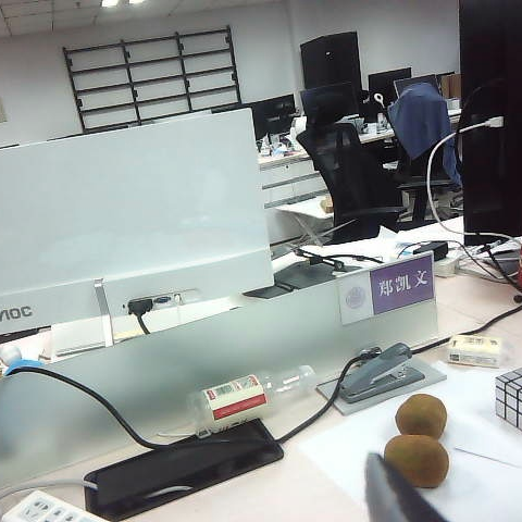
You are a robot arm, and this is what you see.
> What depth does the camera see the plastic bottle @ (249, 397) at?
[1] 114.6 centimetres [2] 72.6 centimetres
[2] 72.6 centimetres
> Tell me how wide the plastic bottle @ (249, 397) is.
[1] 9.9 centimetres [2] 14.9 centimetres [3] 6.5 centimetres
[3] 6.5 centimetres
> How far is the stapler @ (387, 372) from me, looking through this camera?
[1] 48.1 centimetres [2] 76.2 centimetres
[2] 76.2 centimetres
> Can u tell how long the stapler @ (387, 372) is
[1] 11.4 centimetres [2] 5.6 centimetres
[1] 11.4 centimetres
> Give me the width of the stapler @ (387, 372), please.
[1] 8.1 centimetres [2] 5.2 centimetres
[2] 5.2 centimetres
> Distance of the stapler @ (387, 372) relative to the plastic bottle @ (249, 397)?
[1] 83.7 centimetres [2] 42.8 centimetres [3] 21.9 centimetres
[3] 21.9 centimetres
